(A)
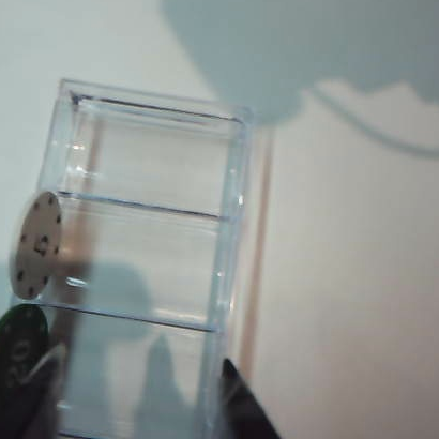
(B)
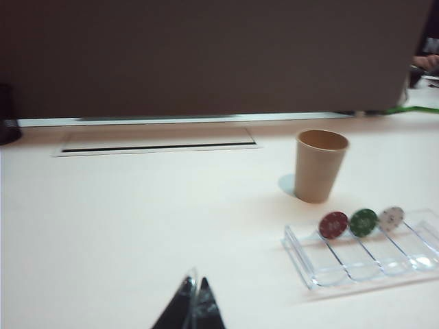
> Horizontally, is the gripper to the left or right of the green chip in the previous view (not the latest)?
right
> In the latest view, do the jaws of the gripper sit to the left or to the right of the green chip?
left
